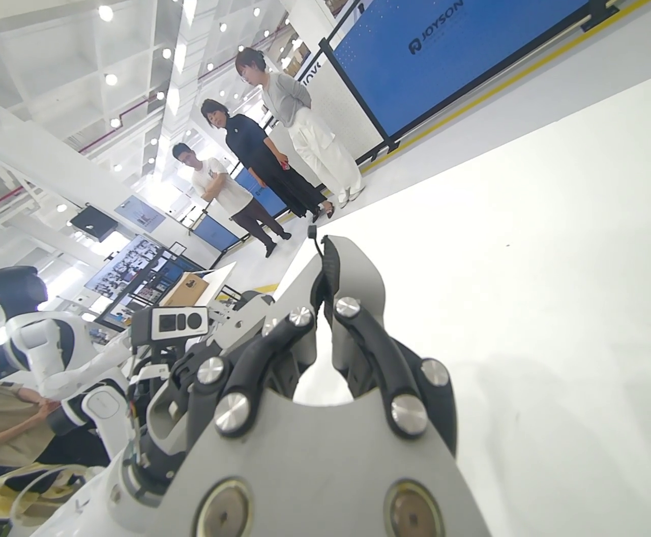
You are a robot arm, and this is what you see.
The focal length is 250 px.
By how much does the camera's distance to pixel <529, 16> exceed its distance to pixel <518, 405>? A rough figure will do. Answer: With pixel <518, 405> set to zero depth, pixel <529, 16> sits at 128 centimeters.
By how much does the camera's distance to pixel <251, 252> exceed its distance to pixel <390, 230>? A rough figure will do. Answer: With pixel <390, 230> set to zero depth, pixel <251, 252> sits at 317 centimeters.
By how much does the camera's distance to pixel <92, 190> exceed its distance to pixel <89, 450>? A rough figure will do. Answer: With pixel <89, 450> set to zero depth, pixel <92, 190> sits at 242 centimeters.
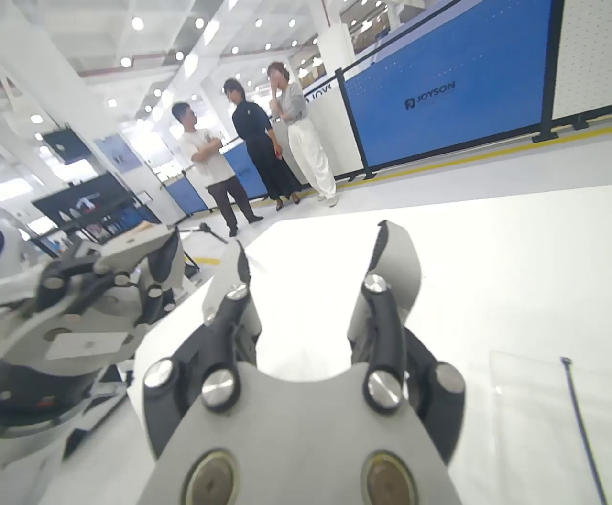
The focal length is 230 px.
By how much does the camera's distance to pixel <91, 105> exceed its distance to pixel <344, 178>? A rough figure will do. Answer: With pixel <344, 178> set to zero depth, pixel <91, 105> sits at 68 centimeters.
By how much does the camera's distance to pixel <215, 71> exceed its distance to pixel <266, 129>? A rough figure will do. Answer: With pixel <266, 129> set to zero depth, pixel <215, 71> sits at 211 centimeters.
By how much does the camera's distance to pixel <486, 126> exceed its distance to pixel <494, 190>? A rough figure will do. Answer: With pixel <494, 190> set to zero depth, pixel <486, 126> sits at 37 centimeters.
